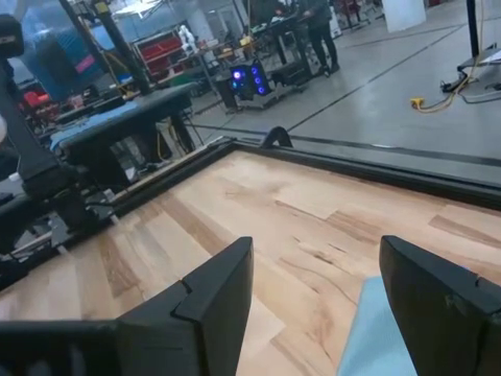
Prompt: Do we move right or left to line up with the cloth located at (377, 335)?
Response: right

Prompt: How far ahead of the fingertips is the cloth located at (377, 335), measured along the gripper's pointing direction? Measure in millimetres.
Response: 103

